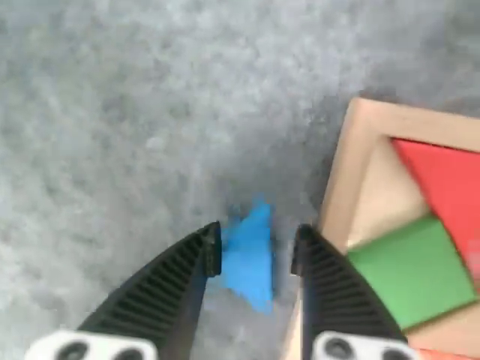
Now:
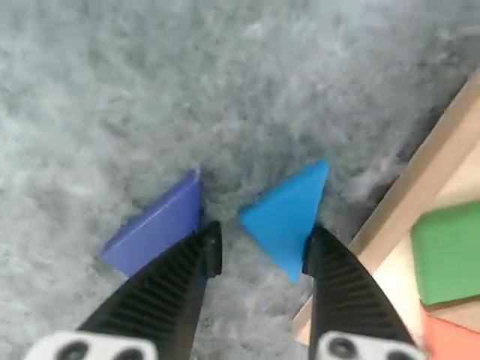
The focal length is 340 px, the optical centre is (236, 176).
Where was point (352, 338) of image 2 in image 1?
on the gripper
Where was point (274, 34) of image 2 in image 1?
[171, 138]
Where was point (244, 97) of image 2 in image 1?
[166, 188]
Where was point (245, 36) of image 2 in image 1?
[150, 144]
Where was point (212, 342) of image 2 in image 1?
out of view
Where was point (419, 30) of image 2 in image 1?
[281, 105]
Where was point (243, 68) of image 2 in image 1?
[157, 168]
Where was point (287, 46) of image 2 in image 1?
[184, 144]
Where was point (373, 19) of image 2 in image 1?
[241, 107]
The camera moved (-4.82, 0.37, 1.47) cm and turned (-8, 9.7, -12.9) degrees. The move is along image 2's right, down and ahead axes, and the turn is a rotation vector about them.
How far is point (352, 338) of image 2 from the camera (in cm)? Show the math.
Same point in image 1: it moves with the camera, so can't triangulate
Depth by eye ≈ 7.5 cm
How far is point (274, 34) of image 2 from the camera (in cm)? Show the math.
Same point in image 1: (171, 138)
Lens distortion: small
Corrected for the turn = (171, 138) rotated by (8, -9.7, 12.9) degrees = (123, 65)
Shift in x = 123 - 274 = -151 px
Pixels from centre = 123 - 236 = -113 px
Depth = (focal length * move right - pixels from centre * move ahead) / shift = (340 * (-4.82) - (-113) * 1.47) / (-151) = (-1638.8 - (-166.11)) / (-151) = -1472.69 / (-151) = 9.8 cm
